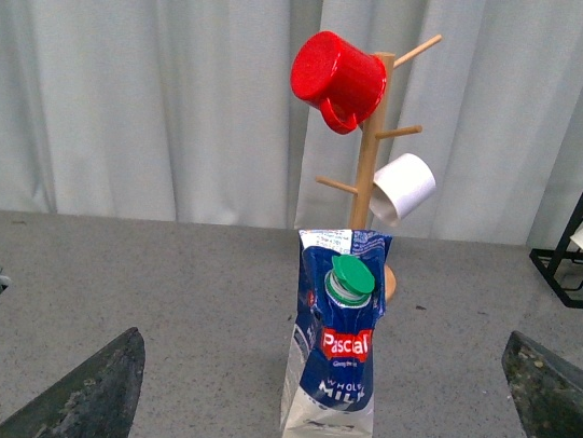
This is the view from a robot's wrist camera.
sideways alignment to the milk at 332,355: Right by 22 mm
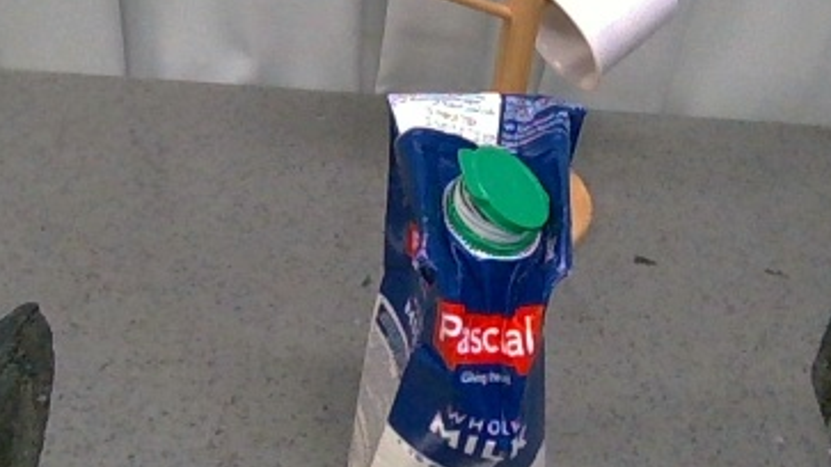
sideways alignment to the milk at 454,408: Right by 24 mm
